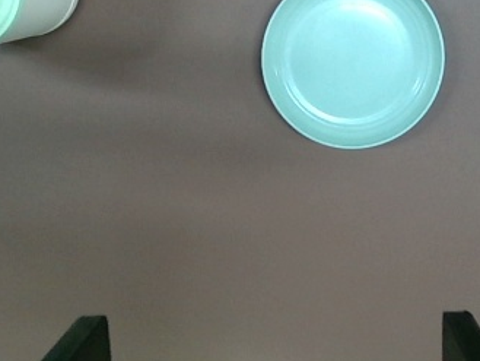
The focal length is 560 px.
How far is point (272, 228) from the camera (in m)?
0.682
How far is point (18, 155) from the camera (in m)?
0.671
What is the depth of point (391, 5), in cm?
60.8
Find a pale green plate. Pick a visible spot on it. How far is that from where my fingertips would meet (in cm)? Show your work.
Where the fingertips would meet: pixel (282, 307), depth ≈ 15.5 cm
Pale green plate: pixel (355, 40), depth ≈ 62.1 cm
Forward = object depth − fingertip depth = 62.1 − 15.5 = 46.6 cm
Right of the fingertips ≈ 5.1 cm
Down from the fingertips ≈ -13.4 cm
Total distance = √(forward² + right² + down²) = √(46.6² + 5.1² + (-13.4)²) = 48.8 cm
